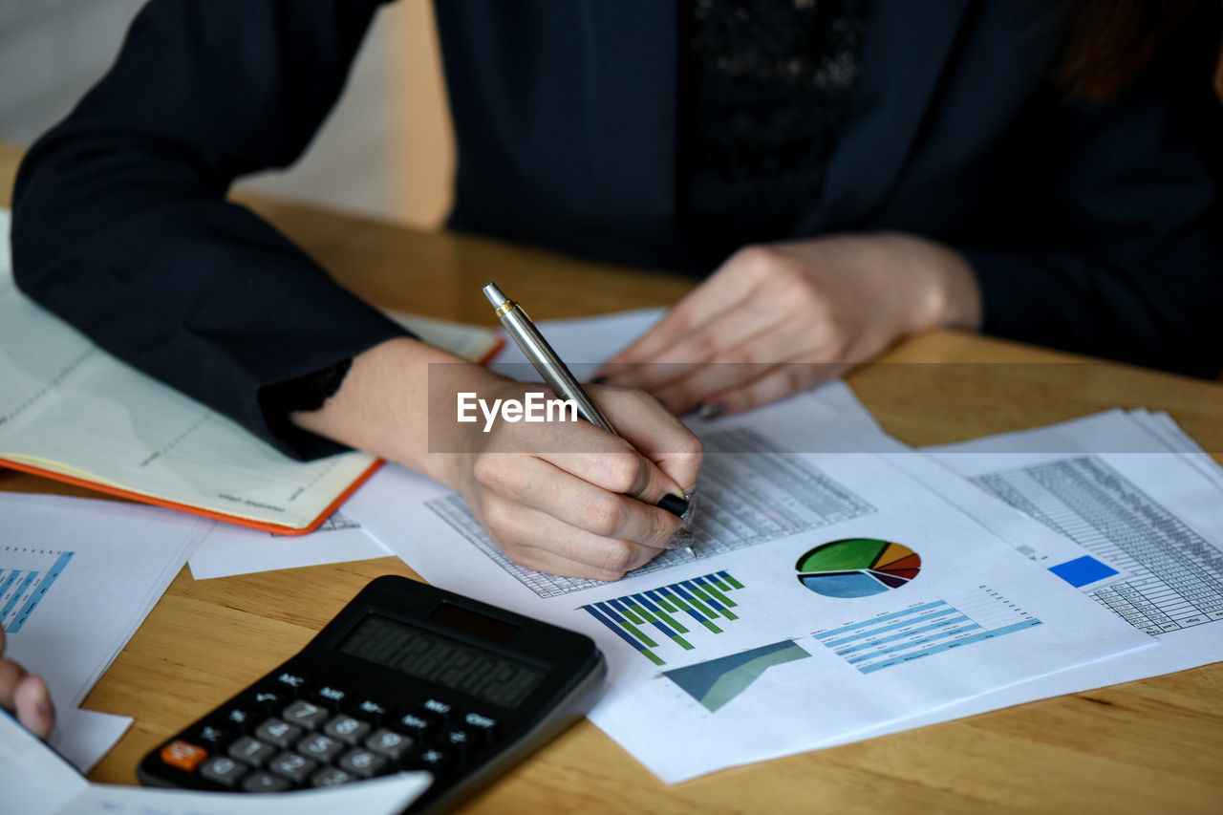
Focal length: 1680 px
Before I go further, how long is the silver pen @ [562, 378]?
Answer:
133 millimetres
Give me the longest visible dimension of the calculator.
Answer:
158 millimetres
To pick up the silver pen @ [562, 378], how wide is it across?
Answer:
9 millimetres
What's the distance between the calculator @ [394, 700] and the silver pen @ [562, 378]?
Answer:
150 millimetres
Could you estimate how far the silver pen @ [562, 378] is from the camera?
Answer:
652 millimetres
Roughly how long would you say the document with numbers @ [773, 588] is?
Answer:
311 millimetres
At what distance from the camera does the document with numbers @ [773, 588] appear?
Answer:
644 millimetres
